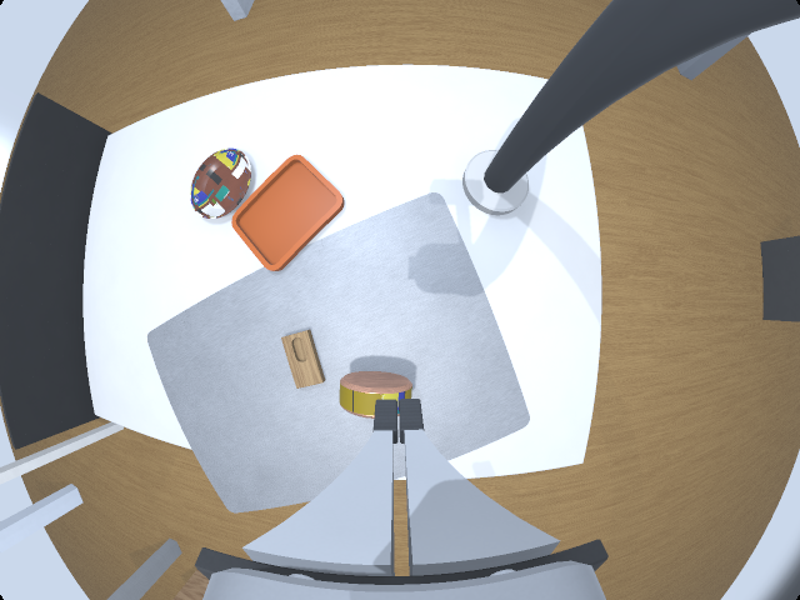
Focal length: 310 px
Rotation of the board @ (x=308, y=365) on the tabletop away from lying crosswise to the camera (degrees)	74
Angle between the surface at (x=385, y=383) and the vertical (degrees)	1
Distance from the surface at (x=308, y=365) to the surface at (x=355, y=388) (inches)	3.9
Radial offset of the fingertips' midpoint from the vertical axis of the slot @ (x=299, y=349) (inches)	5.5
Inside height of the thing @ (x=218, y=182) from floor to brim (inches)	0.6
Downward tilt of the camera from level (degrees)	89
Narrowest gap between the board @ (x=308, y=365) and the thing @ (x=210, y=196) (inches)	7.7
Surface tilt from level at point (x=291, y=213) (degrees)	0
